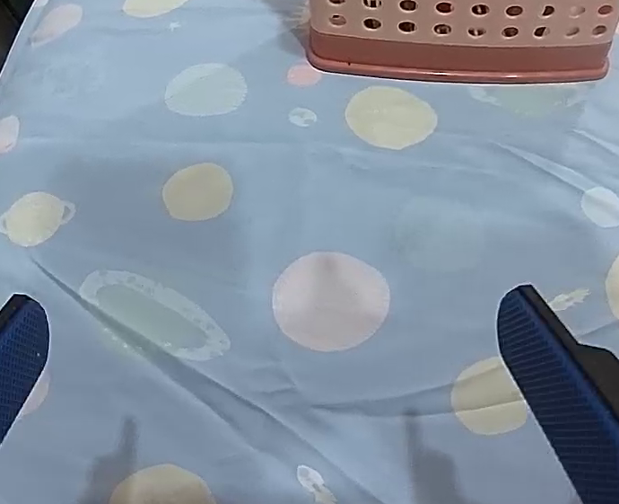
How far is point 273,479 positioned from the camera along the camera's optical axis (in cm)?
20.0

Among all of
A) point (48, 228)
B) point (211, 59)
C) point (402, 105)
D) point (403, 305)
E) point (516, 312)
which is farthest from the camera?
point (211, 59)

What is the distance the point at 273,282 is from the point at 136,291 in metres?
0.062

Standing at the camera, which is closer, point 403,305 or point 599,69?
point 403,305

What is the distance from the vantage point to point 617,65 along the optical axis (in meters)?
0.290

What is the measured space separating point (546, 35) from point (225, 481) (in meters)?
0.267

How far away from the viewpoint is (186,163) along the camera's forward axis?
276mm

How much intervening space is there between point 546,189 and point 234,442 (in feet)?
0.600

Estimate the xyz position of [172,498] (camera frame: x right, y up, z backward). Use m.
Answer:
(-0.050, -0.099, -0.197)

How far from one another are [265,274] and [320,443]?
7.8cm

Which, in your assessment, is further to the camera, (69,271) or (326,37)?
(326,37)

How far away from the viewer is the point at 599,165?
258mm

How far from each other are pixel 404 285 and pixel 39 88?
25.5 cm

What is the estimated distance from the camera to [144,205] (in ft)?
0.866

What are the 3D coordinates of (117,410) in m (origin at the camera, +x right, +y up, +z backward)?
(-0.077, -0.069, -0.215)

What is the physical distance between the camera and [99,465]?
0.203 metres

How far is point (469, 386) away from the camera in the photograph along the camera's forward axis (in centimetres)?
21.3

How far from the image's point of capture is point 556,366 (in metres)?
0.093

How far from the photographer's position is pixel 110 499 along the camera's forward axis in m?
0.196

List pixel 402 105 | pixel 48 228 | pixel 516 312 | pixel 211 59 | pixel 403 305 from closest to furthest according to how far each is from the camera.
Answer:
pixel 516 312 < pixel 403 305 < pixel 48 228 < pixel 402 105 < pixel 211 59

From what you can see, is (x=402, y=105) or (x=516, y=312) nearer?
(x=516, y=312)

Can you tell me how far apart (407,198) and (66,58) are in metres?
0.241

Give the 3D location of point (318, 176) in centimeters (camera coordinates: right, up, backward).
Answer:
(0.4, 3.7, -26.7)
